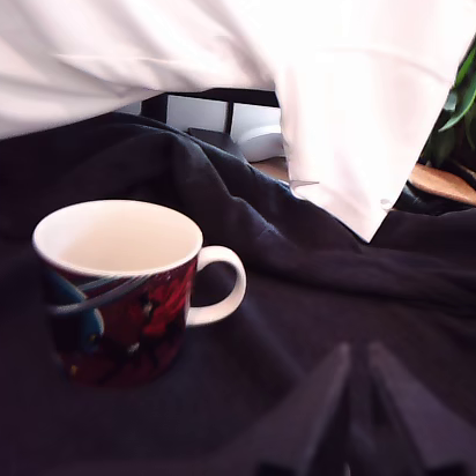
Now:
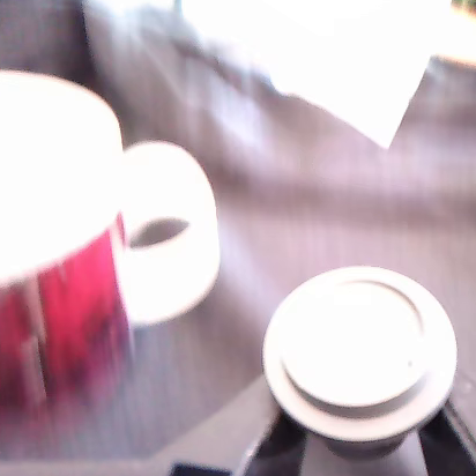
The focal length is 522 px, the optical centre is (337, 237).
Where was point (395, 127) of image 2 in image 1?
[375, 229]
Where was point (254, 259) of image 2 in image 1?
[265, 304]
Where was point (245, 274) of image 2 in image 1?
[258, 312]
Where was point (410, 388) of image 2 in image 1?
moved
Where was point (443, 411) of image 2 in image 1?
on the gripper
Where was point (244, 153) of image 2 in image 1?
[266, 235]
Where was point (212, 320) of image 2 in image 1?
[235, 335]
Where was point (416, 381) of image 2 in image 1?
moved
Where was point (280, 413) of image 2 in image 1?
on the gripper
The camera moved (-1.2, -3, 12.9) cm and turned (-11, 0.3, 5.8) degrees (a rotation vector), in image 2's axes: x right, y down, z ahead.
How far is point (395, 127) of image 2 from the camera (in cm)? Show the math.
In image 1: (375, 229)
Lens distortion: small
With the camera's turn undone = (375, 229) rotated by (11, -0.3, -5.8) degrees = (367, 124)
Disparity in x = 367 − 395 = -28 px
Pixels from centre = 367 − 337 = 30 px
Depth = (focal length × move right − pixels from centre × move ahead) / disparity = (522 × (-1.2) − 30 × 12.9) / (-28) = (-626.4 − 387) / (-28) = -1013.4 / (-28) = 36.2 cm
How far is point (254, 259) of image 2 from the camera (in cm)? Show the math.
In image 1: (265, 304)
Lens distortion: small
With the camera's turn undone = (265, 304) rotated by (11, -0.3, -5.8) degrees = (265, 211)
Disparity in y = 211 − 259 = -48 px
Pixels from centre = 211 − 237 = -26 px
Depth = (focal length × move down − pixels from centre × move ahead) / disparity = (522 × (-3) − (-26) × 12.9) / (-48) = (-1566 − (-335.4)) / (-48) = -1230.6 / (-48) = 25.6 cm
